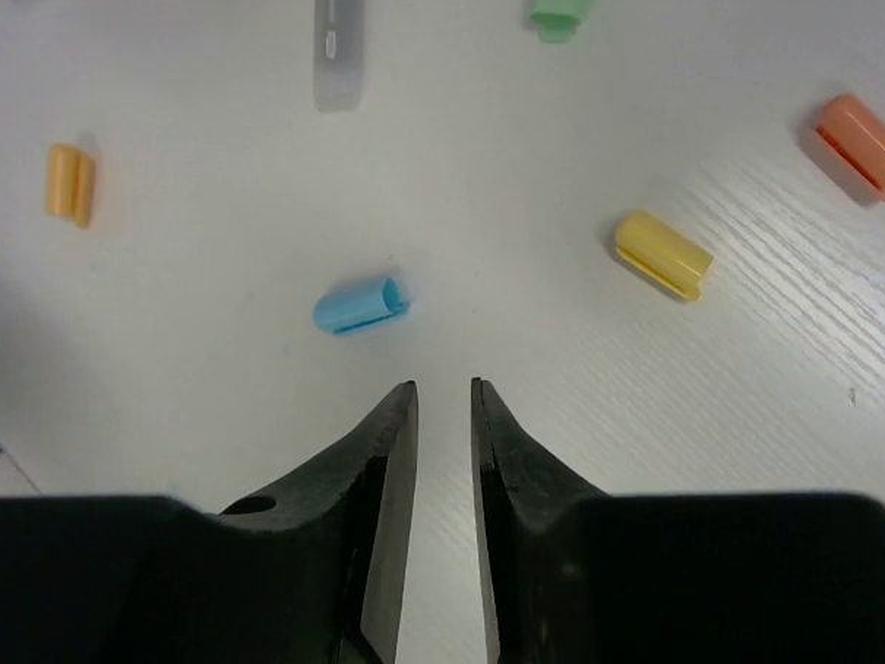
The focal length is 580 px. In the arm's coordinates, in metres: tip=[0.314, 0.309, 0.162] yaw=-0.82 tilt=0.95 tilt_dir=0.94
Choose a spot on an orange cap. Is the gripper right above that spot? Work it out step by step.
Orange cap: at (866, 141)
Going straight down, the gripper lands at: (524, 369)
Gap right in the image: about 0.137 m
Gap up in the image: about 0.087 m
Image right, in the arm's axes = (cos(yaw), sin(yaw)) = (cos(-0.82), sin(-0.82)) = (0.682, -0.731)
Image up, in the arm's axes = (-sin(yaw), cos(yaw)) = (0.731, 0.682)
Move = gap right * image right + gap up * image up = 0.137 * (0.682, -0.731) + 0.087 * (0.731, 0.682) = (0.157, -0.041) m
New position = tip + move = (0.314, 0.309) + (0.157, -0.041) = (0.471, 0.268) m
Distance to move = sqrt(0.157^2 + (-0.041)^2) = 0.162 m
Lined up (within 0.02 m)? 0.162 >= 0.02, so no
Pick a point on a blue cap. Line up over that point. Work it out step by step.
Blue cap: at (363, 307)
Going straight down, the gripper lands at: (524, 369)
Gap right in the image: about -0.073 m
Gap up in the image: about 0.030 m
Image right, in the arm's axes = (cos(yaw), sin(yaw)) = (cos(-0.82), sin(-0.82)) = (0.682, -0.731)
Image up, in the arm's axes = (-sin(yaw), cos(yaw)) = (0.731, 0.682)
Move = gap right * image right + gap up * image up = -0.073 * (0.682, -0.731) + 0.030 * (0.731, 0.682) = (-0.028, 0.074) m
New position = tip + move = (0.314, 0.309) + (-0.028, 0.074) = (0.286, 0.383) m
Distance to move = sqrt((-0.028)^2 + 0.074^2) = 0.079 m
Already lined up (within 0.02 m)? 0.079 >= 0.02, so no
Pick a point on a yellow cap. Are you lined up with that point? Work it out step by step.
Yellow cap: at (663, 252)
Going straight down, the gripper lands at: (524, 369)
Gap right in the image: about 0.062 m
Gap up in the image: about 0.049 m
Image right, in the arm's axes = (cos(yaw), sin(yaw)) = (cos(-0.82), sin(-0.82)) = (0.682, -0.731)
Image up, in the arm's axes = (-sin(yaw), cos(yaw)) = (0.731, 0.682)
Move = gap right * image right + gap up * image up = 0.062 * (0.682, -0.731) + 0.049 * (0.731, 0.682) = (0.078, -0.012) m
New position = tip + move = (0.314, 0.309) + (0.078, -0.012) = (0.392, 0.297) m
Distance to move = sqrt(0.078^2 + (-0.012)^2) = 0.079 m
Lined up (within 0.02 m)? 0.079 >= 0.02, so no
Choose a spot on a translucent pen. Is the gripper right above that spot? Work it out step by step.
Translucent pen: at (340, 34)
Going straight down, the gripper lands at: (524, 369)
Gap right in the image: about -0.083 m
Gap up in the image: about 0.163 m
Image right, in the arm's axes = (cos(yaw), sin(yaw)) = (cos(-0.82), sin(-0.82)) = (0.682, -0.731)
Image up, in the arm's axes = (-sin(yaw), cos(yaw)) = (0.731, 0.682)
Move = gap right * image right + gap up * image up = -0.083 * (0.682, -0.731) + 0.163 * (0.731, 0.682) = (0.063, 0.172) m
New position = tip + move = (0.314, 0.309) + (0.063, 0.172) = (0.377, 0.481) m
Distance to move = sqrt(0.063^2 + 0.172^2) = 0.183 m
Lined up (within 0.02 m)? 0.183 >= 0.02, so no
